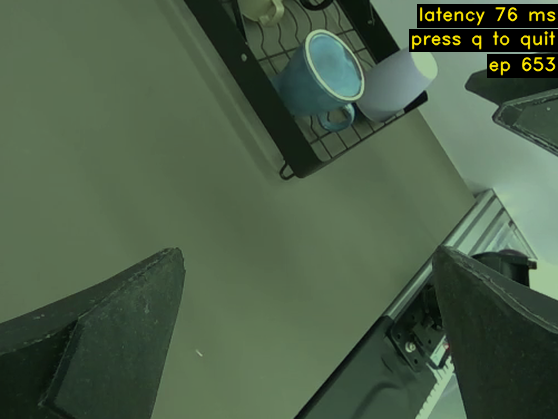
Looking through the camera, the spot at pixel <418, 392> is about 55.5 centimetres away.
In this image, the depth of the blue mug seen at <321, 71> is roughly 50.0 centimetres.
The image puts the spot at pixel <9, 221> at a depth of 38.3 centimetres.
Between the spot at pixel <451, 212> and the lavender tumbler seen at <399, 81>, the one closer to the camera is the lavender tumbler seen at <399, 81>.
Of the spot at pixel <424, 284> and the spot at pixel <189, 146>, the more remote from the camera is the spot at pixel <424, 284>.
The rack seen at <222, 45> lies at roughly 52.7 centimetres from the camera.
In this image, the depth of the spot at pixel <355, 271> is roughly 56.9 centimetres.
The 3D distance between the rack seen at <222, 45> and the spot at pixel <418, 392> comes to 50.3 centimetres.
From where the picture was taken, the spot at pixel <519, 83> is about 31.8 centimetres away.
